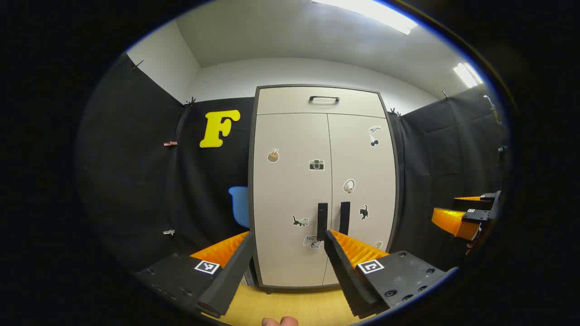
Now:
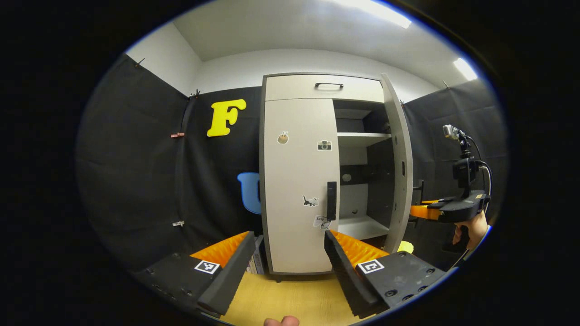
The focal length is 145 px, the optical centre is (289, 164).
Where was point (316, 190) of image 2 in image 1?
[307, 211]
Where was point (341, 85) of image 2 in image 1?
[337, 98]
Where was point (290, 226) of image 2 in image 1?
[279, 244]
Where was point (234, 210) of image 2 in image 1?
[223, 223]
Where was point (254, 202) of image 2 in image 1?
[245, 215]
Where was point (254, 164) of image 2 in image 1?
[245, 178]
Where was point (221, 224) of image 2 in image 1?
[211, 236]
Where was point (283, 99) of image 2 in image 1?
[276, 114]
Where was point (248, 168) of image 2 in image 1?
[240, 182]
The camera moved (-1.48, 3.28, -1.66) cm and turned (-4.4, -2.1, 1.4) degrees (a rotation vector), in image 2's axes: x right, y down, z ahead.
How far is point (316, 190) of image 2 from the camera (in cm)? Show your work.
In image 1: (307, 211)
Lens distortion: too large to triangulate
Depth ~ 47.1 cm
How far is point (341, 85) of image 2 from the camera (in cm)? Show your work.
In image 1: (337, 98)
Lens distortion: too large to triangulate
Depth ~ 48.5 cm
